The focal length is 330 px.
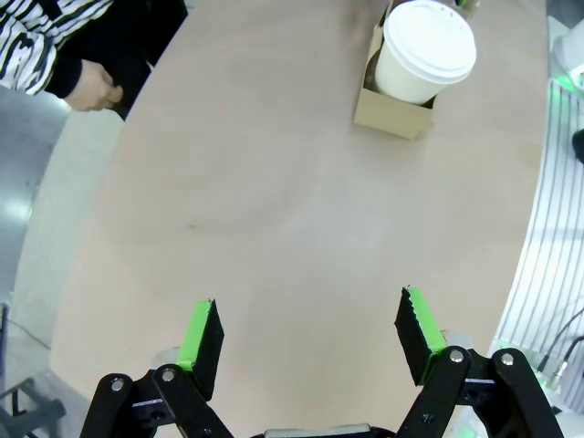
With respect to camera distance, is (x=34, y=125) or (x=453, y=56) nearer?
(x=453, y=56)

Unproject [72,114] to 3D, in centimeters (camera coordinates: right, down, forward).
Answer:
(-121.1, -60.4, 147.9)

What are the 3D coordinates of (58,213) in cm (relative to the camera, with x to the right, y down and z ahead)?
(-121.7, -5.6, 143.2)

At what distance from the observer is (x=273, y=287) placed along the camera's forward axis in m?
0.41

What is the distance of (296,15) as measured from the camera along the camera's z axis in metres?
0.45

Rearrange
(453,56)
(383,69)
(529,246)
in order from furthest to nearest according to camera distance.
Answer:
(529,246) → (383,69) → (453,56)

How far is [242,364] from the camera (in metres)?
0.40

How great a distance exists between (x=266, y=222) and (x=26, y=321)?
1893mm

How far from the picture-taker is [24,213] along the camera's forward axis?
1.45 metres

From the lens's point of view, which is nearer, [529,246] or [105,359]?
[105,359]

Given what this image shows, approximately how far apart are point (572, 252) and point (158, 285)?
2.503 feet

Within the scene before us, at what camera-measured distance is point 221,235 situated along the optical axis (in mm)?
417

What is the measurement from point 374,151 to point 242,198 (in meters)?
0.18

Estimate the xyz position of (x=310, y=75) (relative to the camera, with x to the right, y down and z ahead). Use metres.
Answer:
(0.026, -0.208, 0.433)

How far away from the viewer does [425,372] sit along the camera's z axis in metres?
0.10

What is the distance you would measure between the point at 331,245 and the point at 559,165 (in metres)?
0.56

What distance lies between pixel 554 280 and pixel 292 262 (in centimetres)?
53.2

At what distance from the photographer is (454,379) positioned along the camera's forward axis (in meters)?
0.08

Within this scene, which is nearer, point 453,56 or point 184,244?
point 453,56

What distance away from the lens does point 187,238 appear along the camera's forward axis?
1.378ft

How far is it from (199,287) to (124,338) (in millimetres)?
145

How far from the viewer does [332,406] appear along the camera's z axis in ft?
1.25

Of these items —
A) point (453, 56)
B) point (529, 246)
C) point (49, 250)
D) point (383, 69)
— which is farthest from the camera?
point (49, 250)
